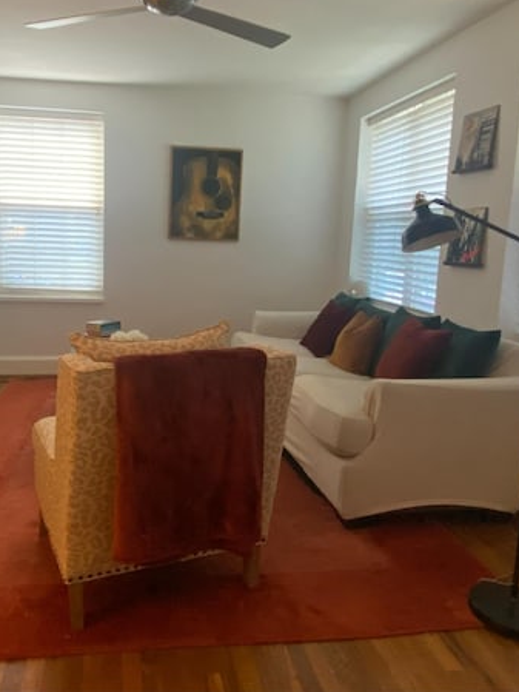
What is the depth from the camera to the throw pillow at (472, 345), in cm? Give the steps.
Edges: (436, 375), (500, 330)
True span parallel to the image plane ~ 38.7 cm
Apparent span = sqrt((500 - 436)**2 + (375 - 330)**2) = 78 px
Focal length ~ 570 px
Distance from the camera = focal length * true span / apparent span = 570 * 38.7 / 78 = 282.8 cm
